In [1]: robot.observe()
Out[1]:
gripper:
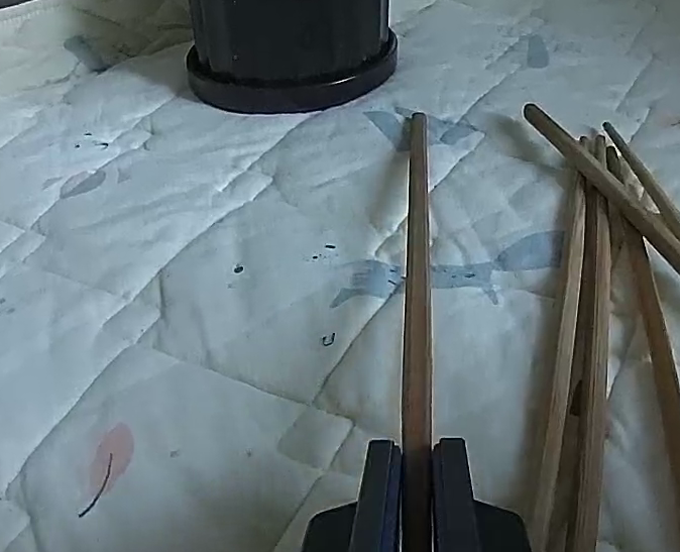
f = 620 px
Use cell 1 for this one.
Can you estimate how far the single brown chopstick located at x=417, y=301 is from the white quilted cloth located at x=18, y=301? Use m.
~0.146 meters.

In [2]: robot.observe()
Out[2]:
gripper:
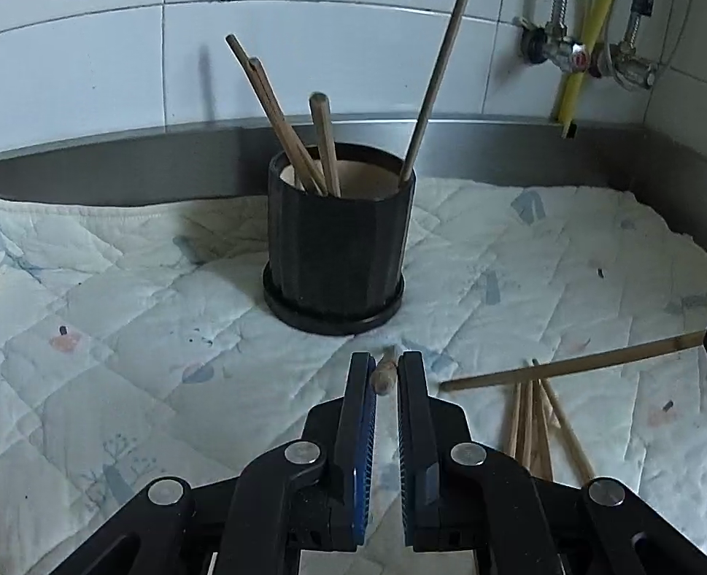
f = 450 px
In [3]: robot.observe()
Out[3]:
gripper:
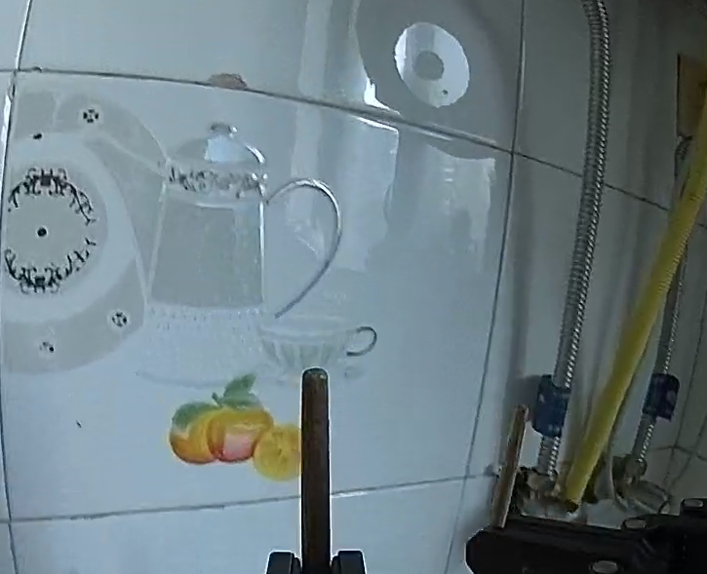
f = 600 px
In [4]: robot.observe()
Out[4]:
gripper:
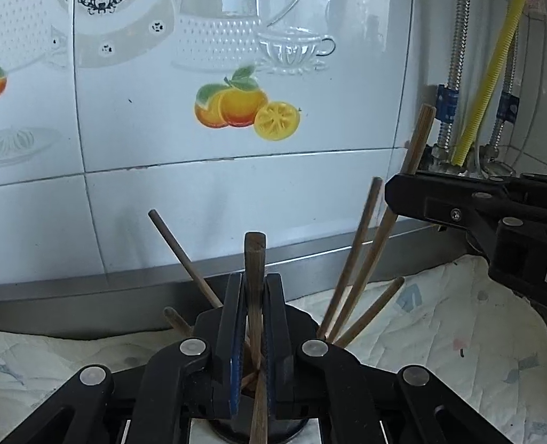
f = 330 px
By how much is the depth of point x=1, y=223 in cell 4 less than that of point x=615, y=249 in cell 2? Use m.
0.221 meters.

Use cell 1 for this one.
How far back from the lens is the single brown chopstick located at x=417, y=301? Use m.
~0.180 meters.

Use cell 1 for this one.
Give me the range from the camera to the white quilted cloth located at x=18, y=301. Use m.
~0.209 meters.

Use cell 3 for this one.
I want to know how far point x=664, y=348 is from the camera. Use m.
~0.500 meters.

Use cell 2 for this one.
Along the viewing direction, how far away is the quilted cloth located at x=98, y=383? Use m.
~0.268 meters.

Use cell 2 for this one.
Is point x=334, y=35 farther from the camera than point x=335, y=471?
Yes.

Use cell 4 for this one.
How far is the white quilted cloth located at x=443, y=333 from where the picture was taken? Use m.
~0.398 meters.

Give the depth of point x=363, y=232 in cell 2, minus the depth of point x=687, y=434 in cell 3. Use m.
-0.313 meters.

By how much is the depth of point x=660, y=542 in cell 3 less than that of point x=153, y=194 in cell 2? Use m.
0.210 meters.

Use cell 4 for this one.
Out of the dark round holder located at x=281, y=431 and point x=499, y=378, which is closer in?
The dark round holder located at x=281, y=431.

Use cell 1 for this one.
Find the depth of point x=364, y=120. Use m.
~0.282 meters.

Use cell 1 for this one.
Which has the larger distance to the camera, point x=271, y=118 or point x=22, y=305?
Point x=271, y=118.

